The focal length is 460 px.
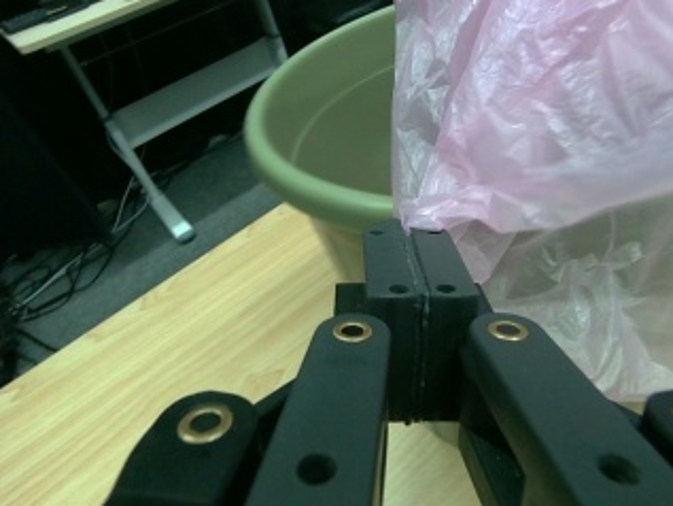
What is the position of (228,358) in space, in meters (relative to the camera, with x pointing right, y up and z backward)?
(-0.084, -0.082, -0.366)

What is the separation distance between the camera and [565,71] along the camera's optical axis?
0.123m

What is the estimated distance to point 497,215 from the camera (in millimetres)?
104

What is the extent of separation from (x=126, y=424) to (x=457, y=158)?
0.330 meters

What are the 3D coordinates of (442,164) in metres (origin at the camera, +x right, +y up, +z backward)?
(0.028, 0.023, -0.118)

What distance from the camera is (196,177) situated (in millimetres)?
2002

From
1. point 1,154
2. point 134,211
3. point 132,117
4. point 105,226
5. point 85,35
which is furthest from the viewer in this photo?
point 134,211

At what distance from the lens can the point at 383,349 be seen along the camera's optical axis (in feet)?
0.229

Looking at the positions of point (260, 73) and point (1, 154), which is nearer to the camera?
point (1, 154)

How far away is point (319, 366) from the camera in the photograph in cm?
6.6

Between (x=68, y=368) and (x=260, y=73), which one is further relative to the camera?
(x=260, y=73)

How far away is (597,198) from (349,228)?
0.209ft

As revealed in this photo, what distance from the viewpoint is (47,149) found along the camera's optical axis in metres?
1.358

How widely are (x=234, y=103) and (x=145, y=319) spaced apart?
1917mm

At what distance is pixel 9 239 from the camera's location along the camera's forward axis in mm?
1646

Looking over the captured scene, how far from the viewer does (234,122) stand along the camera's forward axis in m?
2.204

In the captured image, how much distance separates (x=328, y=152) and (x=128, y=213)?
1.835m

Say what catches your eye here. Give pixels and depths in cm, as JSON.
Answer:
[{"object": "bag", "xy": [595, 158], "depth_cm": 10.9}]
